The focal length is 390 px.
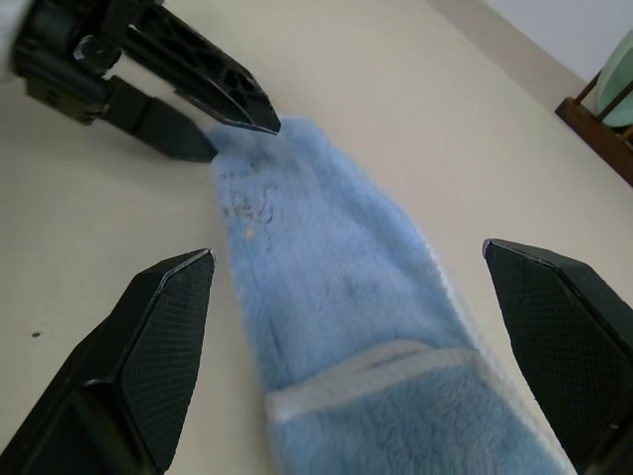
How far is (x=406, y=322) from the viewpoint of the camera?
0.200 m

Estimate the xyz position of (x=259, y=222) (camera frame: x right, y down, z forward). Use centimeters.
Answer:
(-2.9, -0.8, 21.6)

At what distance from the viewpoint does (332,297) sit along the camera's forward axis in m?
0.198

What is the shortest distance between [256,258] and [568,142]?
40.7 centimetres

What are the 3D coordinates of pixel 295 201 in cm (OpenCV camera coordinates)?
(-1.0, -2.1, 23.3)

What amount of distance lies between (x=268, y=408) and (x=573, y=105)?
1.643 feet

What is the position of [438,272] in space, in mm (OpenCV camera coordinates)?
(74, 21, 230)

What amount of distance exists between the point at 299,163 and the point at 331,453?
0.552 ft

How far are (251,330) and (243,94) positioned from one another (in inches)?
4.58

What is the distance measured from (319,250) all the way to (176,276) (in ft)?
0.459

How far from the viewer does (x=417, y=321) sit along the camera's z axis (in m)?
0.202

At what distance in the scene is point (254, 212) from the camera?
21.9 centimetres

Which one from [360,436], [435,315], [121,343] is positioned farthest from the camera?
[435,315]

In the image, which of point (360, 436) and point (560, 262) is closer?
point (560, 262)

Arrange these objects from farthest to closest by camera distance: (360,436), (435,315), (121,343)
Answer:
(435,315) → (360,436) → (121,343)

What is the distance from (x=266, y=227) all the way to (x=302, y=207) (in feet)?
0.091

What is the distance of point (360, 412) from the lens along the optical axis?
0.161 meters

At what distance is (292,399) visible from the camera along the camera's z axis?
0.161 m

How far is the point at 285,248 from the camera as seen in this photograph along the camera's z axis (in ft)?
0.685

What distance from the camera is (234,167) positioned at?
0.237m

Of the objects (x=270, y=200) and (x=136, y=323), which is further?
(x=270, y=200)

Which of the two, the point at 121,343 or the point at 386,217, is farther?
the point at 386,217

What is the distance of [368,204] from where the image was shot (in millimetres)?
249
